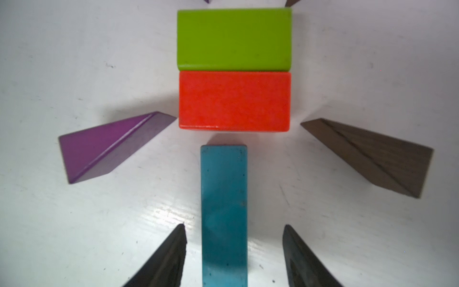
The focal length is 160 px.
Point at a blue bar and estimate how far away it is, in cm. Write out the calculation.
Location: (224, 199)
Opposite edges: (201, 216), (247, 216)
Apparent span = 247 - 201 = 46 px
Real span: about 2.9 cm
Depth = focal length * real span / apparent span = 160 * 2.9 / 46 = 10.1 cm
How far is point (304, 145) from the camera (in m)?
0.115
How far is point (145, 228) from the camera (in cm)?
11.9
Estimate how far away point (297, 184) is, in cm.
11.6
